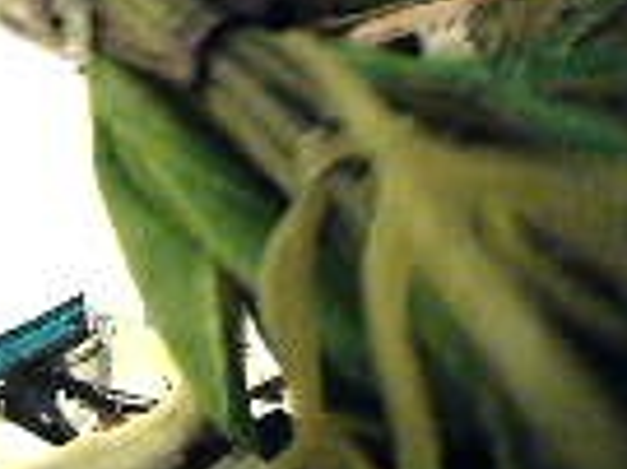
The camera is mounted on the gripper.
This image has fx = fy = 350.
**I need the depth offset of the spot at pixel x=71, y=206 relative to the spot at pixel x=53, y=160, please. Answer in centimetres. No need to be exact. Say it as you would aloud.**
Seven centimetres

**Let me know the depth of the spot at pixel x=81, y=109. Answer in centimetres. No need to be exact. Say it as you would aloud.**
Forty-nine centimetres

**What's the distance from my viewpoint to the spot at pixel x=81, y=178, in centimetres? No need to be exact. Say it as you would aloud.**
Fifty-four centimetres

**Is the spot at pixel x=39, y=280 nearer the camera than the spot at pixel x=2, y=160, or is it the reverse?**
The spot at pixel x=2, y=160

